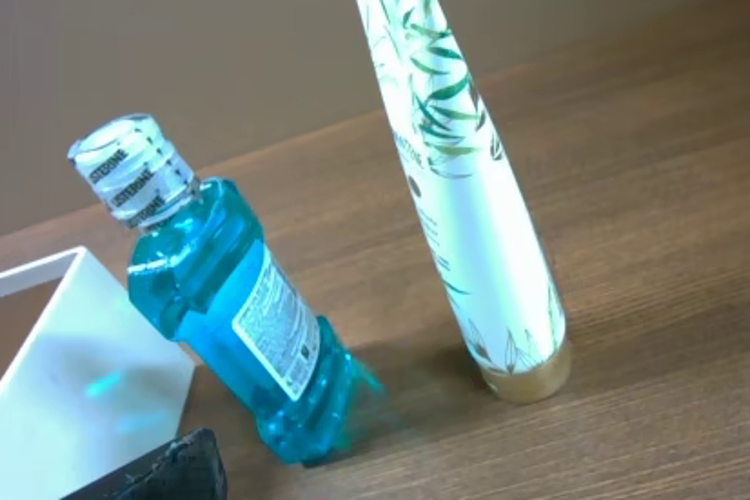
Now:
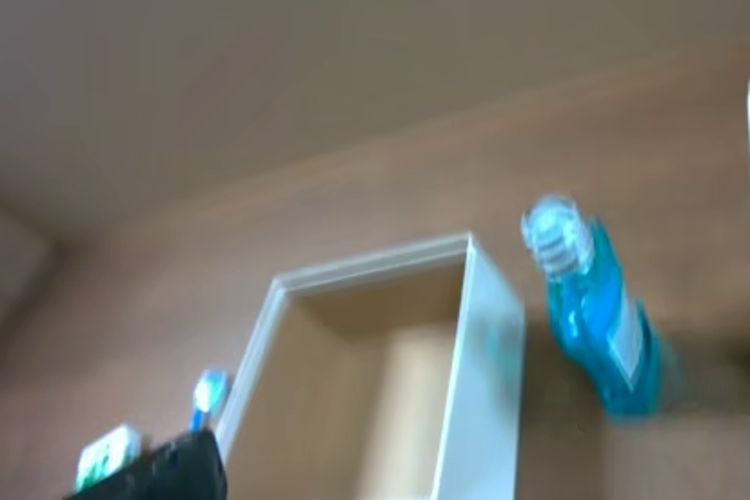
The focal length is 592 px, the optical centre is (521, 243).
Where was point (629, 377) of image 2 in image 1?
[293, 395]
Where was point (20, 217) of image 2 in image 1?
out of view
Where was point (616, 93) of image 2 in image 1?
[341, 144]
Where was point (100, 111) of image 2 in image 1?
out of view
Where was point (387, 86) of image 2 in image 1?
[67, 150]
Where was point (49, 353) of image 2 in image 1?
out of view
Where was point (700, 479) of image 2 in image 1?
out of view
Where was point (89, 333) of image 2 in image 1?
out of view
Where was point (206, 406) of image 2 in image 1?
out of view
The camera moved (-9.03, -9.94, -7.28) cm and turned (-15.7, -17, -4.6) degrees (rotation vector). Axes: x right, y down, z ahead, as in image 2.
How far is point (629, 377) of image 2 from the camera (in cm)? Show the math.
In image 1: (293, 395)
Lens distortion: small
Without the rotation = (293, 395) rotated by (15.7, 17, 4.6) degrees = (479, 214)
Parallax in y = 214 - 377 = -163 px
Pixels from centre = 214 - 243 = -29 px
Depth = (focal length · move down - pixels from centre · move ahead) / parallax = (592 · (-9.94) - (-29) · (-7.28)) / (-163) = (-5884.48 - 211.12) / (-163) = -6095.6 / (-163) = 37.4 cm
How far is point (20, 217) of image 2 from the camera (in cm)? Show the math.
In image 1: out of view, so can't triangulate
Depth by eye ≈ 92.5 cm
